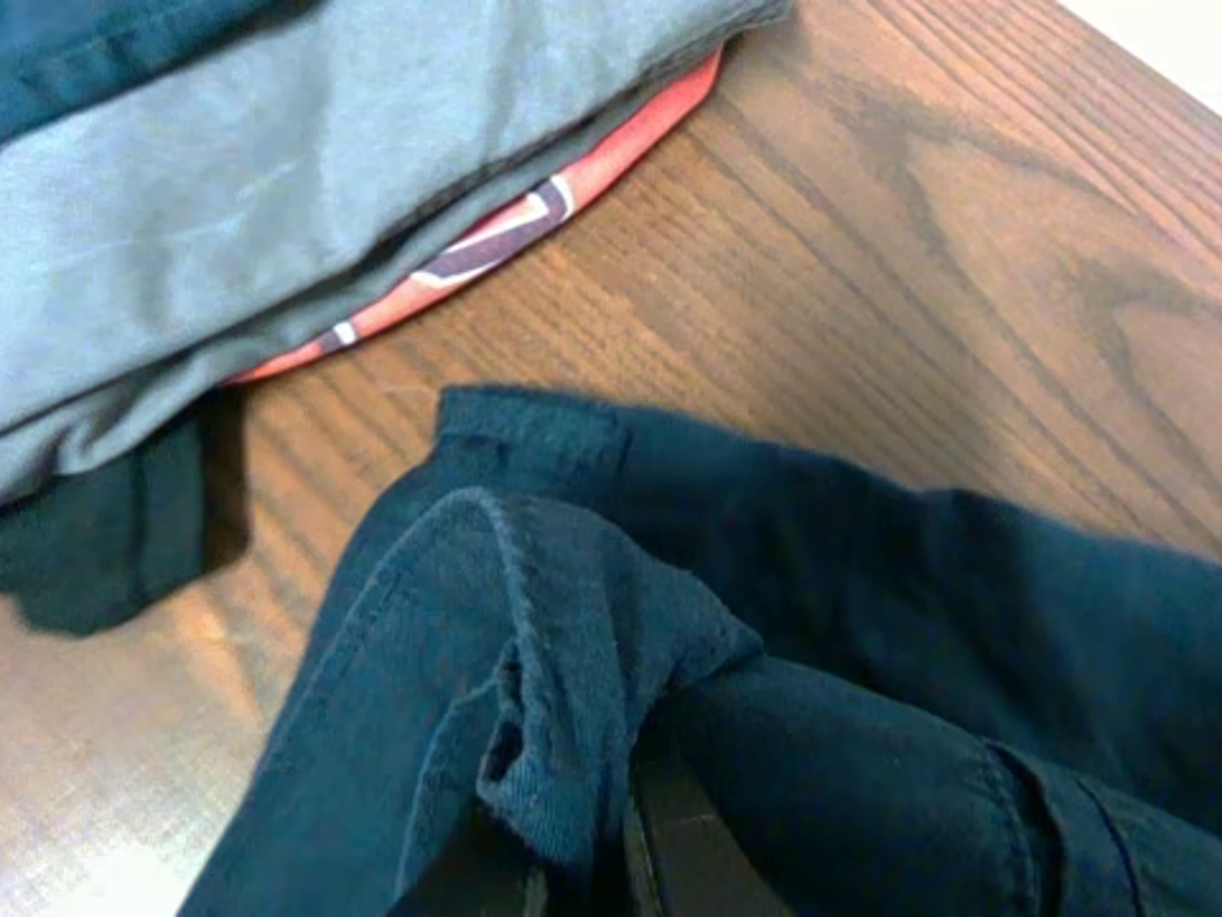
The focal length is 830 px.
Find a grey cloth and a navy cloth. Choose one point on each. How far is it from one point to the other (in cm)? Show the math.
Grey cloth: at (6, 322), depth ~ 16.5 cm
Navy cloth: at (1047, 724), depth ~ 19.9 cm
Offset across the image ~ 24.6 cm
Depth offset = 19.9 - 16.5 = 3.4 cm
Straight-line distance = sqrt(offset across the image**2 + depth offset**2) = sqrt(24.6**2 + 3.4**2) = 24.8 cm
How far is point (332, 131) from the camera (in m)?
0.201
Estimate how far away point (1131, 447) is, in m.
0.239
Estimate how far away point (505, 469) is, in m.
0.206
